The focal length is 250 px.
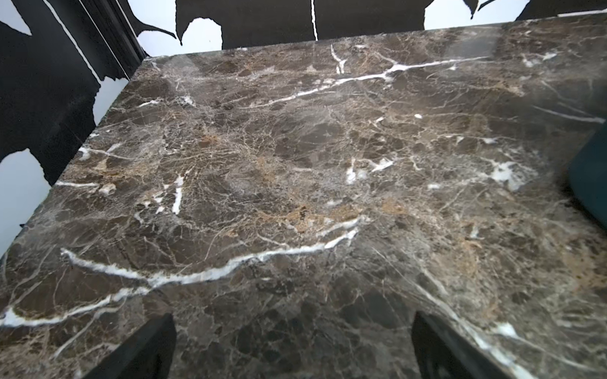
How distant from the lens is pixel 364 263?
0.166m

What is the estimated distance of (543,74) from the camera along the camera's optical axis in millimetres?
268

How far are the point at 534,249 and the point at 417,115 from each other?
137 mm

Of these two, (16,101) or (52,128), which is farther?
(52,128)

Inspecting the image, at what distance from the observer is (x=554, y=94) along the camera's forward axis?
0.817ft

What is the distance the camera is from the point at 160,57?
14.27 inches

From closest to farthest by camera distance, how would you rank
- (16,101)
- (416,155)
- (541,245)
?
(541,245) → (416,155) → (16,101)

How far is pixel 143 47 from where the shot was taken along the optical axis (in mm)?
382

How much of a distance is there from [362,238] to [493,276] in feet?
0.260

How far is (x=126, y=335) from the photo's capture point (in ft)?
0.490

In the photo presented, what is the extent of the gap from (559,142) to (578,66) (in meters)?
0.130

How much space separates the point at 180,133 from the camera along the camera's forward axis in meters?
0.258

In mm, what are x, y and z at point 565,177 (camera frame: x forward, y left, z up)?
(193, -195, 8)

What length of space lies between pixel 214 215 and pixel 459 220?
7.11 inches

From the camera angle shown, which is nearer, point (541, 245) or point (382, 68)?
point (541, 245)

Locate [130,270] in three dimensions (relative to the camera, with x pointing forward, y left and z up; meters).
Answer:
(0.174, 0.123, -0.054)

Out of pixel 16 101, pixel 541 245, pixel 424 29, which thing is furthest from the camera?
pixel 424 29

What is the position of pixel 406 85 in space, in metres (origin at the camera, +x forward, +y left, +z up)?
(0.277, -0.113, 0.108)

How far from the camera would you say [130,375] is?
7.1 cm

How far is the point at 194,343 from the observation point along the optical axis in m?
0.145

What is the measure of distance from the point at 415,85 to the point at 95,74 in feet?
1.377

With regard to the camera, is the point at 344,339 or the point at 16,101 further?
the point at 16,101

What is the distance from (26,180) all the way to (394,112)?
38.2cm
